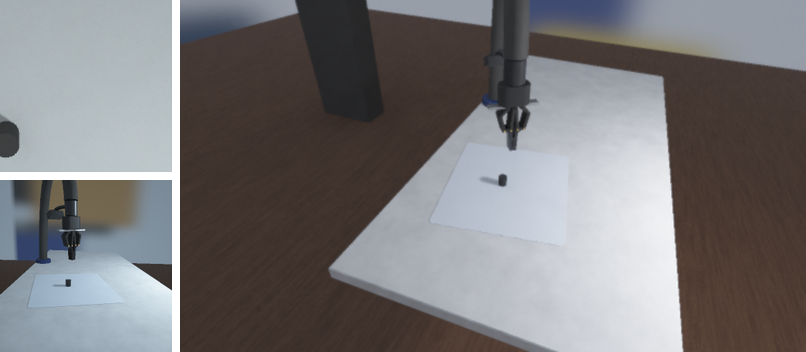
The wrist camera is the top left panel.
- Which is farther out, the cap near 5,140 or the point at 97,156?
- The point at 97,156.
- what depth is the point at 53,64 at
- 257 mm.
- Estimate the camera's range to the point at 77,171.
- 288 mm.
